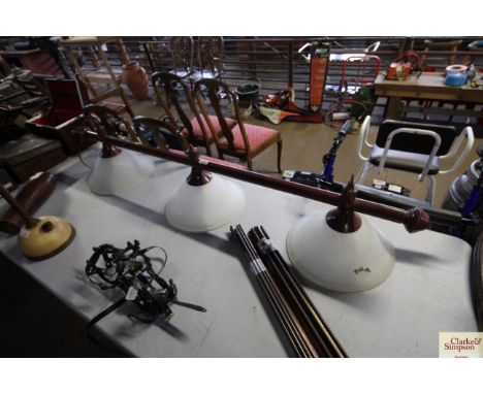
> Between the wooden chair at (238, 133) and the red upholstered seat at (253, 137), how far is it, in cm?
10.9
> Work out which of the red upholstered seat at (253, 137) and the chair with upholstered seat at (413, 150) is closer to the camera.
chair with upholstered seat
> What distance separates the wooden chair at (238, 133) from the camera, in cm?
216.4
